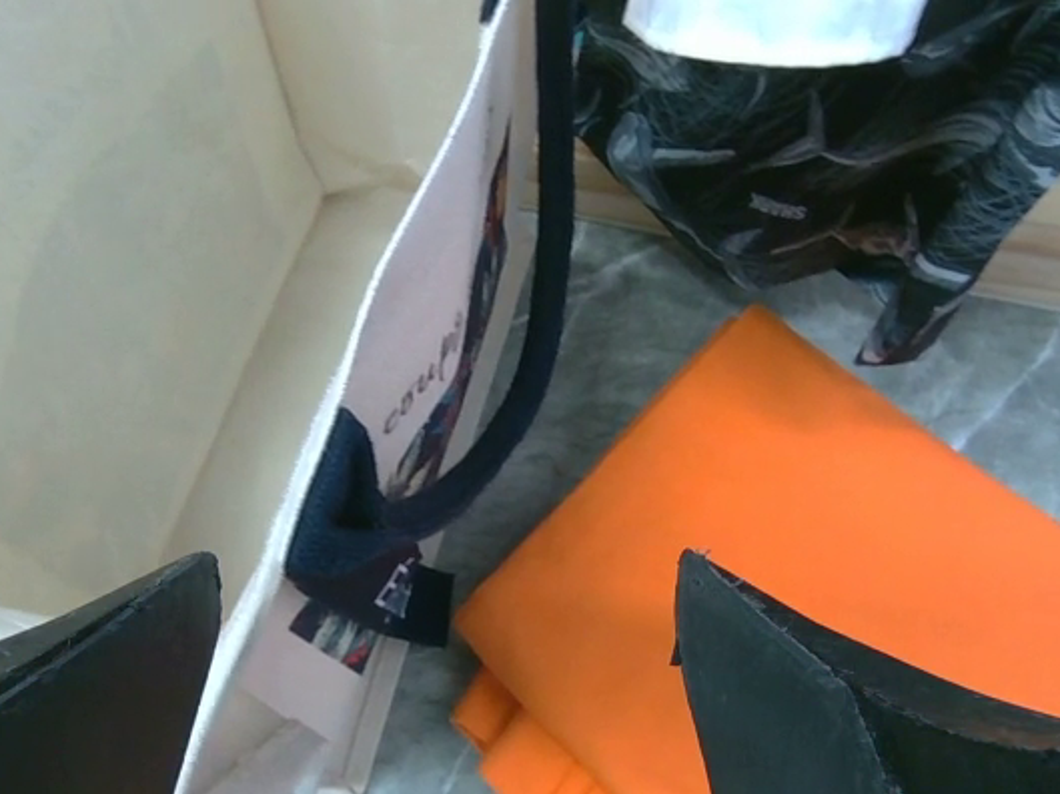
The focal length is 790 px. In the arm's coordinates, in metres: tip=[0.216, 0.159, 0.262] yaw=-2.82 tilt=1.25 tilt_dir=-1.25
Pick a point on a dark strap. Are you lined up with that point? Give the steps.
Dark strap: pixel (355, 550)
Going straight down, the gripper lands at: (466, 704)
Offset right in the image ≈ -0.020 m
Offset up in the image ≈ 0.011 m
Image right, in the arm's axes = (cos(yaw), sin(yaw)) = (cos(-2.82), sin(-2.82)) = (-0.949, -0.316)
Image up, in the arm's axes = (-sin(yaw), cos(yaw)) = (0.316, -0.949)
Move = offset right * image right + offset up * image up = -0.020 * (-0.949, -0.316) + 0.011 * (0.316, -0.949) = (0.022, -0.004) m
Target = tip + move = (0.216, 0.159) + (0.022, -0.004) = (0.238, 0.155) m
Distance to move = sqrt(0.022^2 + (-0.004)^2) = 0.022 m
Lined up (within 0.02 m)? 0.022 >= 0.02, so no
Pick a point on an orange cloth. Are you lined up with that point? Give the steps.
Orange cloth: pixel (768, 462)
Going straight down, the gripper lands at: (466, 704)
Offset right in the image ≈ 0.151 m
Offset up in the image ≈ 0.116 m
Image right, in the arm's axes = (cos(yaw), sin(yaw)) = (cos(-2.82), sin(-2.82)) = (-0.949, -0.316)
Image up, in the arm's axes = (-sin(yaw), cos(yaw)) = (0.316, -0.949)
Move = offset right * image right + offset up * image up = 0.151 * (-0.949, -0.316) + 0.116 * (0.316, -0.949) = (-0.107, -0.158) m
Target = tip + move = (0.216, 0.159) + (-0.107, -0.158) = (0.109, 0.001) m
Distance to move = sqrt((-0.107)^2 + (-0.158)^2) = 0.191 m
Lined up (within 0.02 m)? 0.191 >= 0.02, so no
